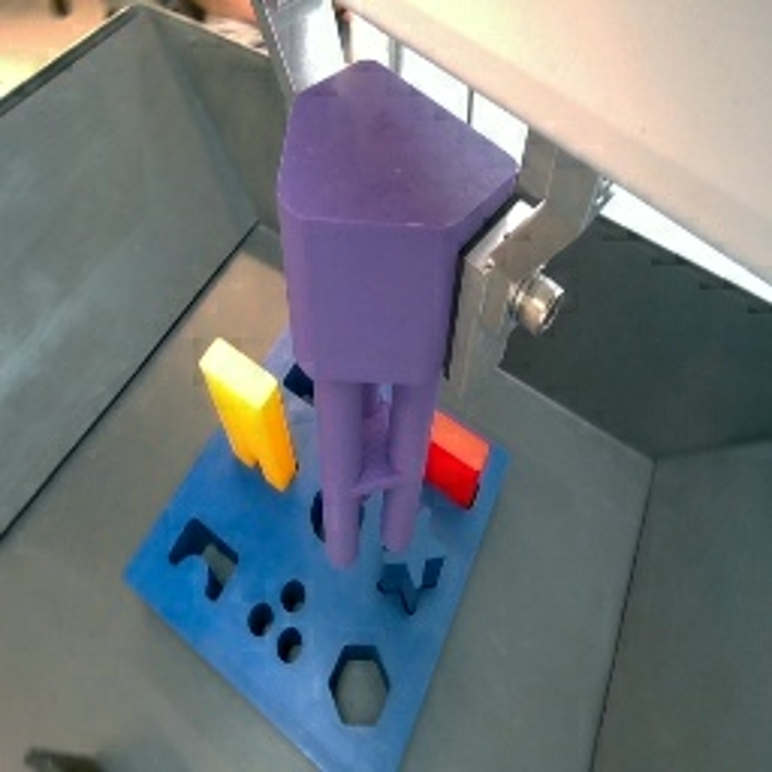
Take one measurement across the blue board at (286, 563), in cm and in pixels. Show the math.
Real size ~ 23.5 cm
Edge pixels: (162, 518), (451, 623)
Size in the image = sqrt((451 - 162)**2 + (623 - 518)**2) = 307 px
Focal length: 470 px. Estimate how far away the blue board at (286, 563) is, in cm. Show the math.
Depth = focal length * real size / size in the image = 470 * 23.5 / 307 = 36.0 cm
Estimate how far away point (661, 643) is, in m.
0.363
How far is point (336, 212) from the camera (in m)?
0.104
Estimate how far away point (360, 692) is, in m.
0.368
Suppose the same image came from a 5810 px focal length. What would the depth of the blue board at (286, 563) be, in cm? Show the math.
Depth = focal length * real size / size in the image = 5810 * 23.5 / 307 = 444.7 cm
